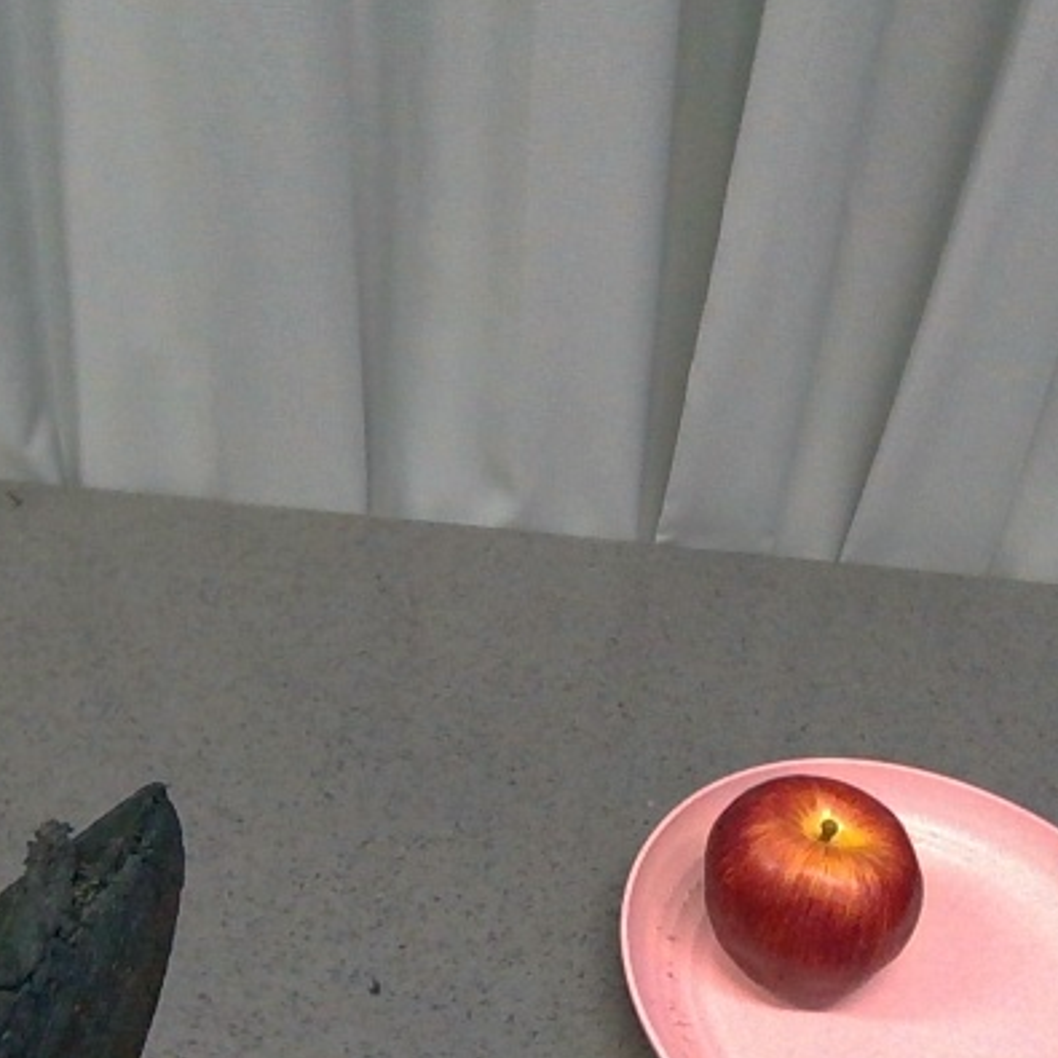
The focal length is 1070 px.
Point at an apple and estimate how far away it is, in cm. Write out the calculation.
Position in the image: (815, 882)
Edges: (740, 793), (877, 969)
Size in the image = √((877 - 740)² + (969 - 793)²) = 223 px
True size ≈ 7.8 cm
Depth = focal length · true size / size in the image = 1070 · 7.8 / 223 = 37.4 cm
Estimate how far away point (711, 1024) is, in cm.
40.3
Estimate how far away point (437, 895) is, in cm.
45.9
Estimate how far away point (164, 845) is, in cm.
9.5
